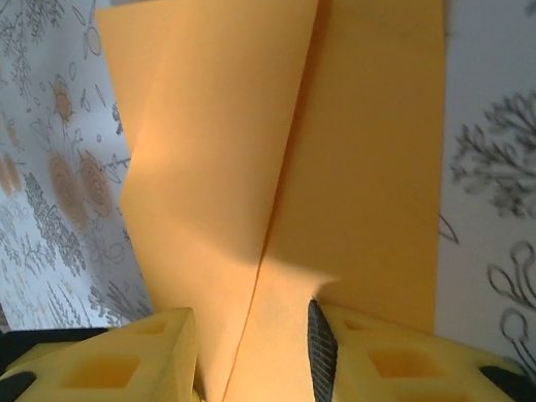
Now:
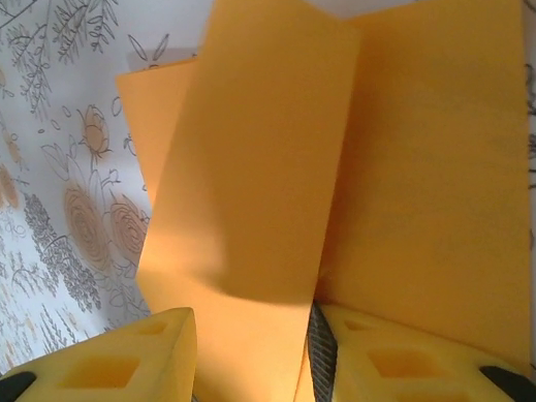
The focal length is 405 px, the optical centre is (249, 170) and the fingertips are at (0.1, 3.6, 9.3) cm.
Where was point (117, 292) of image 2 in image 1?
[93, 247]
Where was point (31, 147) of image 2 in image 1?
[23, 127]
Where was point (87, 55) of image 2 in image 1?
[49, 31]
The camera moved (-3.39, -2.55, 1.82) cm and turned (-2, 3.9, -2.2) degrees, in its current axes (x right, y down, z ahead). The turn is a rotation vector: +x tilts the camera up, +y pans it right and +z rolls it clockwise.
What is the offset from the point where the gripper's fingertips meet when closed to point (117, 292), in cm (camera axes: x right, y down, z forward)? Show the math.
In image 1: (93, 247)
Lens distortion: small
With the camera's turn undone = (93, 247) rotated by (2, -3.9, 2.2) degrees = (59, 228)
Disparity in y = 228 − 292 = -64 px
Pixels from centre = 228 − 170 = 58 px
Depth = (focal length × move down − pixels from centre × move ahead) / disparity = (405 × (-2.55) − 58 × 1.82) / (-64) = (-1032.75 − 105.56) / (-64) = -1138.31 / (-64) = 17.8 cm
Right of the camera = (x − centre x) × depth / focal length = (117 − 249) × 17.8 / 405 = -5.8 cm
Down from the camera = (y − centre y) × depth / focal length = (292 − 170) × 17.8 / 405 = 5.4 cm
Offset = (right, down, depth) − fingertips = (-5.8, 5.4, 17.8) − (0.1, 3.6, 9.3) = (-5.9, 1.8, 8.5) cm
Between the fingers? no
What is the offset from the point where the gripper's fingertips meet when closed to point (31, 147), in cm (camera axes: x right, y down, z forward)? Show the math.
In image 1: (23, 127)
Lens distortion: small
With the camera's turn undone = (23, 127) rotated by (2, -3.9, 2.2) degrees = (-14, 101)
Disparity in y = 101 − 147 = -46 px
Pixels from centre = 101 − 170 = -69 px
Depth = (focal length × move down − pixels from centre × move ahead) / disparity = (405 × (-2.55) − (-69) × 1.82) / (-46) = (-1032.75 − (-125.58)) / (-46) = -907.17 / (-46) = 19.7 cm
Right of the camera = (x − centre x) × depth / focal length = (31 − 249) × 19.7 / 405 = -10.6 cm
Down from the camera = (y − centre y) × depth / focal length = (147 − 170) × 19.7 / 405 = -1.1 cm
Offset = (right, down, depth) − fingertips = (-10.6, -1.1, 19.7) − (0.1, 3.6, 9.3) = (-10.7, -4.7, 10.4) cm
Between the fingers? no
